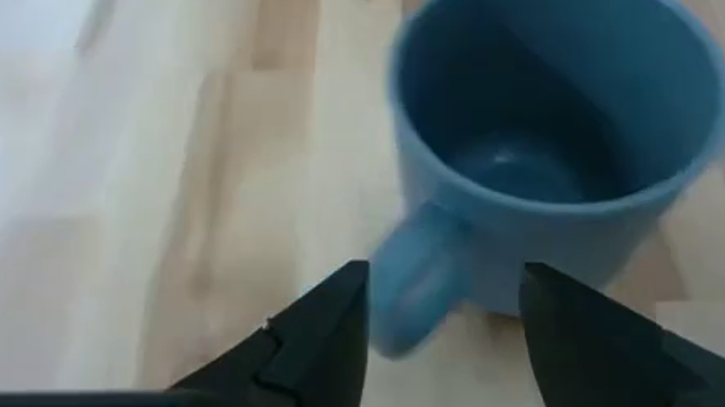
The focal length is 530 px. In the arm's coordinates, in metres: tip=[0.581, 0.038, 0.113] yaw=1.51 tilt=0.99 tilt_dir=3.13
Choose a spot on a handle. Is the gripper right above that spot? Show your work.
Handle: at (409, 281)
Going straight down, the gripper lands at: (449, 401)
Error right in the image ~ -0.008 m
Error up in the image ~ 0.007 m
Image right, in the arm's axes = (cos(yaw), sin(yaw)) = (cos(1.51), sin(1.51)) = (0.061, 0.998)
Image up, in the arm's axes = (-sin(yaw), cos(yaw)) = (-0.998, 0.061)
Move = error right * image right + error up * image up = -0.008 * (0.061, 0.998) + 0.007 * (-0.998, 0.061) = (-0.007, -0.008) m
Target = tip + move = (0.581, 0.038) + (-0.007, -0.008) = (0.574, 0.030) m
Distance to move = sqrt((-0.007)**2 + (-0.008)**2) = 0.011 m
Lined up (within 0.02 m)? 0.011 < 0.02, so yes
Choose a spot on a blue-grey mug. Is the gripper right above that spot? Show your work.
Blue-grey mug: at (566, 137)
Going straight down, the gripper lands at: (449, 401)
Error right in the image ~ 0.048 m
Error up in the image ~ 0.082 m
Image right, in the arm's axes = (cos(yaw), sin(yaw)) = (cos(1.51), sin(1.51)) = (0.061, 0.998)
Image up, in the arm's axes = (-sin(yaw), cos(yaw)) = (-0.998, 0.061)
Move = error right * image right + error up * image up = 0.048 * (0.061, 0.998) + 0.082 * (-0.998, 0.061) = (-0.079, 0.053) m
Target = tip + move = (0.581, 0.038) + (-0.079, 0.053) = (0.502, 0.091) m
Distance to move = sqrt((-0.079)**2 + 0.053**2) = 0.095 m
Lined up (within 0.02 m)? 0.095 >= 0.02, so no
